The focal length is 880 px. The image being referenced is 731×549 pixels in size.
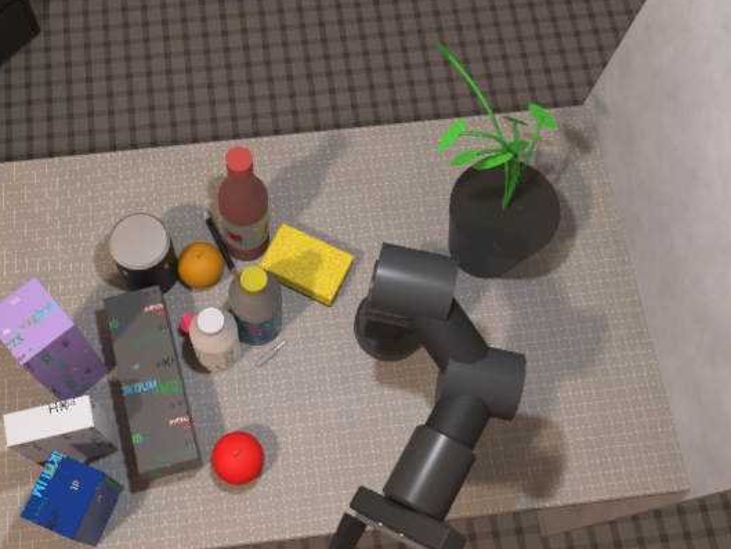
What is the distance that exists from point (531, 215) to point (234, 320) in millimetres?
379

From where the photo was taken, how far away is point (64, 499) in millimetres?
913

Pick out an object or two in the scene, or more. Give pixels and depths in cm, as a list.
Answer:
- bottle [256, 306]: 100.3 cm
- box [152, 383]: 102.5 cm

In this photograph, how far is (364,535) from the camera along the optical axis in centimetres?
169.5

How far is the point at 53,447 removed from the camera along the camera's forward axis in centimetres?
95.5

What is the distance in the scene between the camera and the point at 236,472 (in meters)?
1.012

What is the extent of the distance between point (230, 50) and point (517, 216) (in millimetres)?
1179

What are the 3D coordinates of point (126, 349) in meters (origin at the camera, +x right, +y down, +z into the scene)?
(-0.286, 0.089, 1.036)

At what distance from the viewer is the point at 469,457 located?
0.857m

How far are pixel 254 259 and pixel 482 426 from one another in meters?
0.421

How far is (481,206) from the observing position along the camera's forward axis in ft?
3.556

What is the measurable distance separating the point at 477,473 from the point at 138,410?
0.417 metres

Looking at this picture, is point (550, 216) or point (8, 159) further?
point (8, 159)

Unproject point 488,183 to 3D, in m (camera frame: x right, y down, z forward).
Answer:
(0.149, -0.111, 1.096)

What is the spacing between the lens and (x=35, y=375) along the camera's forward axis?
3.039ft

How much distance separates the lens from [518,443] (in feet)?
3.638

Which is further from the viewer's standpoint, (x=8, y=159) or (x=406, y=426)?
(x=8, y=159)
